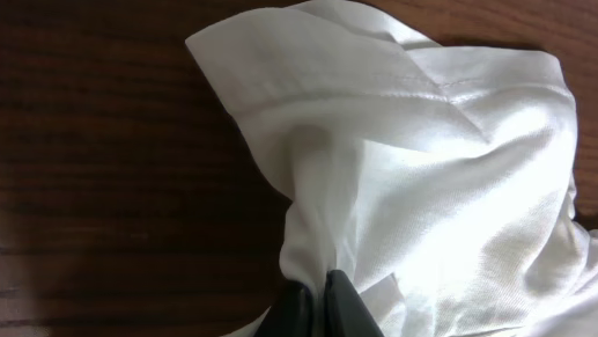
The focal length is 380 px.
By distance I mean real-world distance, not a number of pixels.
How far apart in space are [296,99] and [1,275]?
0.087 m

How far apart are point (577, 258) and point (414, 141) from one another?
0.102m

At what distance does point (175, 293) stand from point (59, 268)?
30mm

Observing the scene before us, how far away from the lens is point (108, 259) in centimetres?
10.4

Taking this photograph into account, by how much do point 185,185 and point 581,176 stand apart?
6.84 inches

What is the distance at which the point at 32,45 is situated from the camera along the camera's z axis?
0.298 ft

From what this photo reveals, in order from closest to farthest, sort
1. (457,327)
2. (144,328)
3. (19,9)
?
1. (19,9)
2. (144,328)
3. (457,327)

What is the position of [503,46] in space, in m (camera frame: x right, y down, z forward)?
(0.079, -0.047, 0.139)

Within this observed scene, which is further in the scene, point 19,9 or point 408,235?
point 408,235

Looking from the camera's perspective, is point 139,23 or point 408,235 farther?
point 408,235

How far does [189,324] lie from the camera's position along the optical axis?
11.5 cm

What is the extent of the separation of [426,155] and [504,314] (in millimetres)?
79

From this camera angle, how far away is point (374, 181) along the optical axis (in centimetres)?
12.1

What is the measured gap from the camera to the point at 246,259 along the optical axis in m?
0.118

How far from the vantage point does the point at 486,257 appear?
14.3 cm

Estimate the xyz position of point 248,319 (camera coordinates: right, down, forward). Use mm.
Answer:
(-16, 47, 121)

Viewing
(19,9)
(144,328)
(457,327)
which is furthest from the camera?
(457,327)

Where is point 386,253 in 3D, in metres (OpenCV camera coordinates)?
(0.029, 0.028, 0.125)

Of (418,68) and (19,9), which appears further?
(418,68)

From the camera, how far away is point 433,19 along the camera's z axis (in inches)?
4.98

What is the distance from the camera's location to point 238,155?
4.40 inches

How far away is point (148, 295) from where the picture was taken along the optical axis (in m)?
0.109

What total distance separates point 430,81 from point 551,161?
6.2 centimetres
